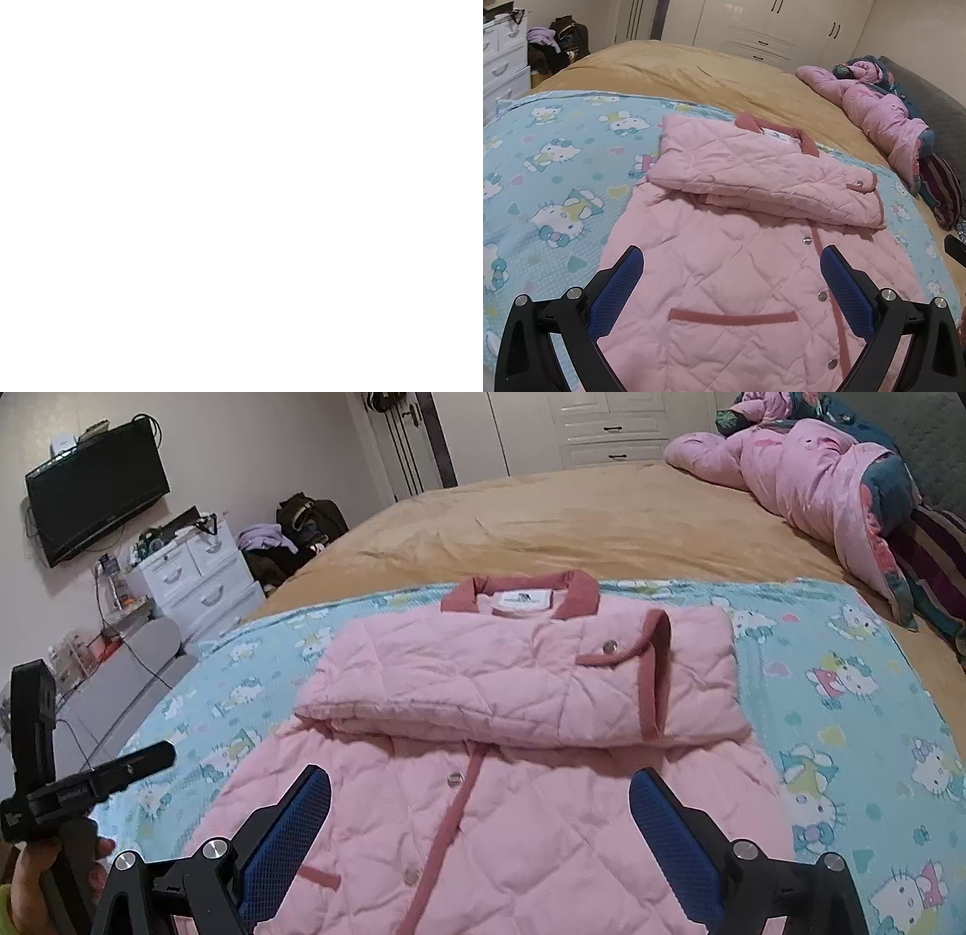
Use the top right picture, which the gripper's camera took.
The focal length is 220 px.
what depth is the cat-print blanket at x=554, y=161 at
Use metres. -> 0.310 m.
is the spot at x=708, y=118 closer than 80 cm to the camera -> Yes.
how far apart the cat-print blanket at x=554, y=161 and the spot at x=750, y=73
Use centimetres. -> 114.6 cm.
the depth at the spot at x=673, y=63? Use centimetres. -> 90.5 cm.
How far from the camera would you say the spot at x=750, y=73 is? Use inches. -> 44.3 in.
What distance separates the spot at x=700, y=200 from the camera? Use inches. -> 12.6 in.
